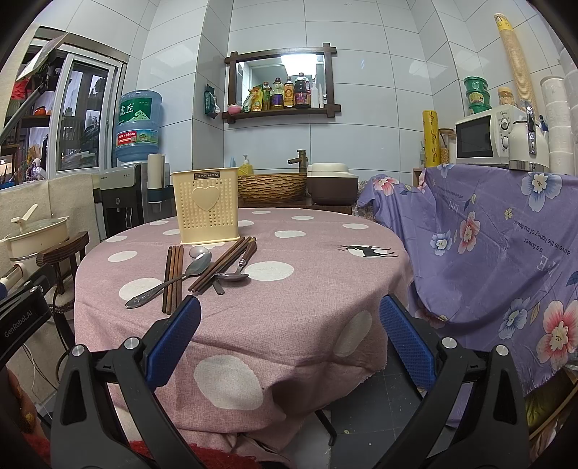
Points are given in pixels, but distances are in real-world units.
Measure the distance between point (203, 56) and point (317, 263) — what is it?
1367 mm

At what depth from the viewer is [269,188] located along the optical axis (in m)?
1.010

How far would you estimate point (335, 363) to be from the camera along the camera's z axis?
0.221m

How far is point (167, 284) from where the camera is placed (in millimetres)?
252

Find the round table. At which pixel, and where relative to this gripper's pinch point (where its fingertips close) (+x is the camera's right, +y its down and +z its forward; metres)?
(325, 289), offset (0.042, 0.031, 0.130)

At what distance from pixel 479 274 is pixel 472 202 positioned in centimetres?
29.1

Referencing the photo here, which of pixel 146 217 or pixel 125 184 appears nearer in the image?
pixel 125 184

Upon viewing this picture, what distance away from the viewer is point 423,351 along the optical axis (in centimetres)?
6.2

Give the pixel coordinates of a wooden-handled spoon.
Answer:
(238, 271)

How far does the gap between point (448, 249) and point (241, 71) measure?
166.7cm

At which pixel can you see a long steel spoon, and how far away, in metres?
[173,280], 0.265 metres

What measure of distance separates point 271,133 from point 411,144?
93.4 cm

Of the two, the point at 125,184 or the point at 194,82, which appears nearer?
the point at 125,184

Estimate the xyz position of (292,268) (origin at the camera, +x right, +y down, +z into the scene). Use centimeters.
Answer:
(0.3, 5.3, 32.2)

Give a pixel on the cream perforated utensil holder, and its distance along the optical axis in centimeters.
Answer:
[206, 209], 43.4 centimeters

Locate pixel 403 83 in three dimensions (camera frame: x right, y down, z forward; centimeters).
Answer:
(78.2, -102.5, 112.0)

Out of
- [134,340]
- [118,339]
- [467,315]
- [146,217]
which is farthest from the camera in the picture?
[146,217]

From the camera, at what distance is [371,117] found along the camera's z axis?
48.48 inches

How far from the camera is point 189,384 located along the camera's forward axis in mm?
154

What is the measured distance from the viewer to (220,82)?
3.985ft

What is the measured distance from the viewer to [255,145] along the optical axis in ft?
4.520
